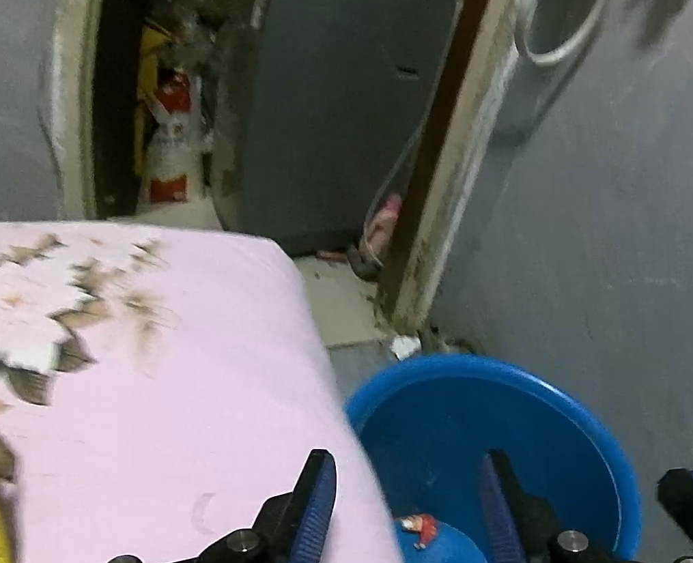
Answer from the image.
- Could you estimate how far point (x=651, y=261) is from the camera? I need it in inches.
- 21.0 inches
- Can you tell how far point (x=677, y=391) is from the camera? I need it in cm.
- 48.4 centimetres
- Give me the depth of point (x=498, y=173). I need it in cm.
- 81.6 centimetres
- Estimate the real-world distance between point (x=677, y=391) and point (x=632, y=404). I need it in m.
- 0.095 metres
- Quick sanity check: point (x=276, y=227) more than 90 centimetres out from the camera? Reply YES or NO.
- YES
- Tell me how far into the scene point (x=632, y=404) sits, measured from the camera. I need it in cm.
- 56.4 centimetres
